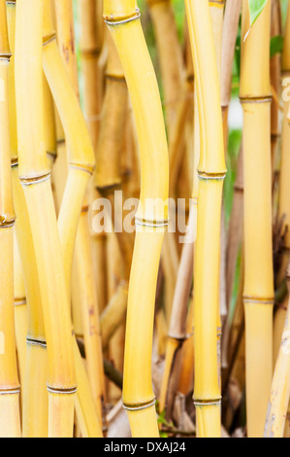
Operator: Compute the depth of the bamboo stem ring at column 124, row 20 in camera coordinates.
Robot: around 25.8 inches
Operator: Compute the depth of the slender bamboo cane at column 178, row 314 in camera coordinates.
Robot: around 35.5 inches
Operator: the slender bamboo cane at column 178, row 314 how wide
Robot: around 0.6 inches
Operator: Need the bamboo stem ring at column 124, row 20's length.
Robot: around 1.1 inches
